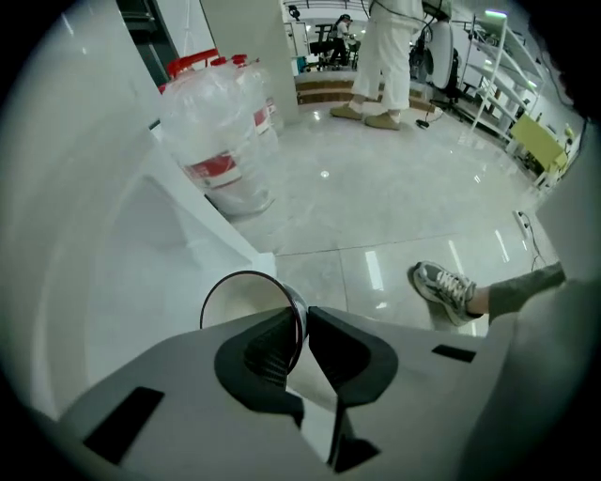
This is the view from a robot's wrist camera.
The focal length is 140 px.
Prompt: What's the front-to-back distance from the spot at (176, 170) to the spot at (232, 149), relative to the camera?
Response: Depth difference is 20.2 cm.

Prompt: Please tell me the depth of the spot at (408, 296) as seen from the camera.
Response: It's about 33.6 cm away.

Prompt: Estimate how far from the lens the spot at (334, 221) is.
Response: Depth: 47.8 cm.

